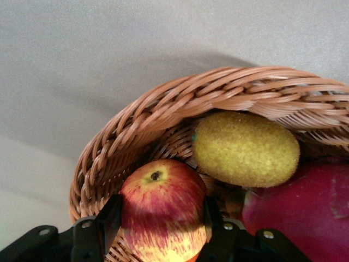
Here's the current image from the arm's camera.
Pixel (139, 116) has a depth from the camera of 11.9cm.
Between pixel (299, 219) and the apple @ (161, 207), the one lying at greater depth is the apple @ (161, 207).
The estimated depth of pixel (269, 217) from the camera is 12.5cm.
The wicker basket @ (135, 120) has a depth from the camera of 11.9cm.
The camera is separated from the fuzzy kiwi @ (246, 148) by 11.5cm.
